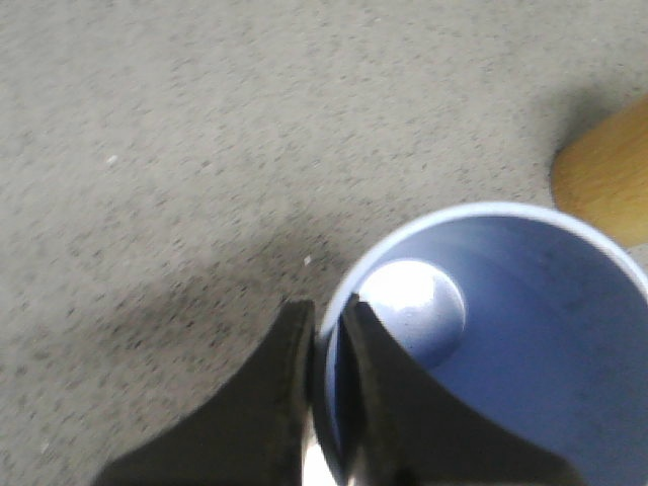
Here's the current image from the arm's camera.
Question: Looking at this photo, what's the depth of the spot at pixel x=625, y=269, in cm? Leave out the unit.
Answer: 12.1

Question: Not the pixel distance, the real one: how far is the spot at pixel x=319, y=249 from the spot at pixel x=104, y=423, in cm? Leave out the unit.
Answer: 13.5

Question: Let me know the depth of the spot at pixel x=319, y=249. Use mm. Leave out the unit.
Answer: 282

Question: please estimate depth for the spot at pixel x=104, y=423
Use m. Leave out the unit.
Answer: 0.231

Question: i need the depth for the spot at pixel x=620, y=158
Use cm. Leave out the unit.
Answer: 27.4

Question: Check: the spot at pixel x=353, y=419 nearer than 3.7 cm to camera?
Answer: nope

